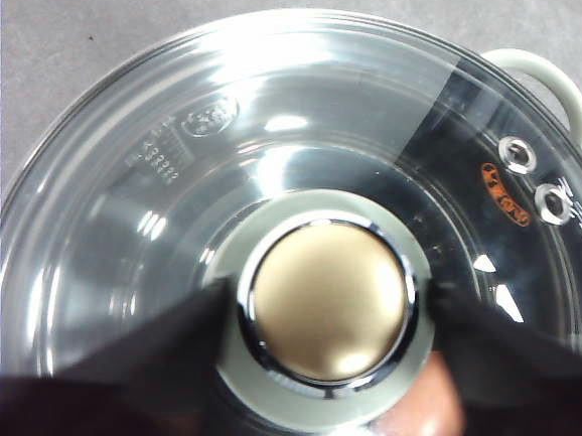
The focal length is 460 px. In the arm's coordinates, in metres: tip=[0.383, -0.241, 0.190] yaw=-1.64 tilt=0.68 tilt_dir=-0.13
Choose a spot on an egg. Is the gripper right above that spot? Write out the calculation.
Egg: pixel (436, 408)
Spot straight below the gripper: (329, 287)
Error right in the picture ≈ 0.038 m
Error up in the picture ≈ -0.035 m
Picture right, in the arm's axes = (cos(yaw), sin(yaw)) = (cos(-1.64), sin(-1.64)) = (-0.069, -0.998)
Picture up, in the arm's axes = (-sin(yaw), cos(yaw)) = (0.998, -0.069)
Move = error right × picture right + error up × picture up = 0.038 × (-0.069, -0.998) + (-0.035) × (0.998, -0.069) = (-0.038, -0.036) m
New position = tip + move = (0.383, -0.241) + (-0.038, -0.036) = (0.345, -0.277) m
Length of the move = √((-0.038)² + (-0.036)²) = 0.052 m
Lined up (within 0.02 m)? 0.052 ≥ 0.02, so no
